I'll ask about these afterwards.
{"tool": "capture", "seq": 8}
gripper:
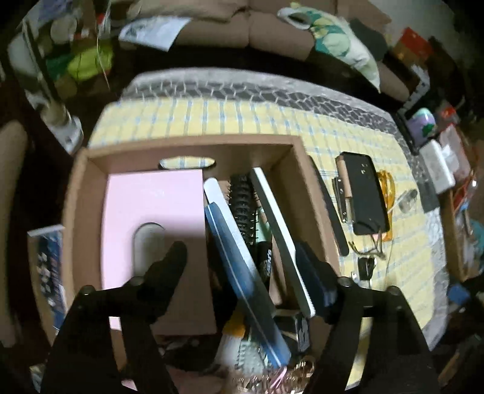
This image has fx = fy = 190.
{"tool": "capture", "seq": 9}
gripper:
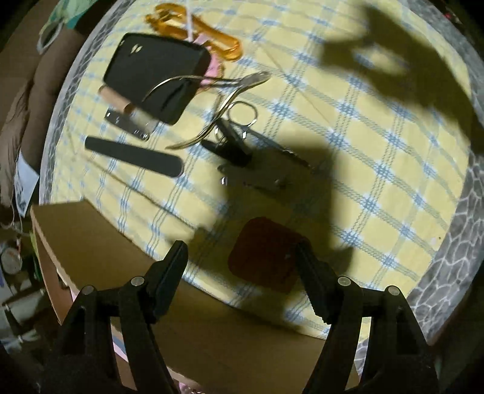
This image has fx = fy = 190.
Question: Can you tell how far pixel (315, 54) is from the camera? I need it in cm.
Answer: 11.3

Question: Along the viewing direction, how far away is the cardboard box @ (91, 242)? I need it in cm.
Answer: 12.8

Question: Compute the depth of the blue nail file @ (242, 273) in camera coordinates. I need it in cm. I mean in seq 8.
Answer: 15.8

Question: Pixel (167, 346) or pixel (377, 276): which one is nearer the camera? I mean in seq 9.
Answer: pixel (167, 346)

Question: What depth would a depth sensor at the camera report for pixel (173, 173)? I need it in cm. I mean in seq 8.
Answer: 19.2

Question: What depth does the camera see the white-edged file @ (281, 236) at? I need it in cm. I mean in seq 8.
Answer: 17.8

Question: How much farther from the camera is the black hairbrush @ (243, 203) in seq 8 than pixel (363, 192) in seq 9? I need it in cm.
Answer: 10.9

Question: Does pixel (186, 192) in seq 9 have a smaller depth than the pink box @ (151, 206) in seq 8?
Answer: yes

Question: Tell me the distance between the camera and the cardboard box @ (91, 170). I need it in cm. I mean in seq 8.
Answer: 14.3

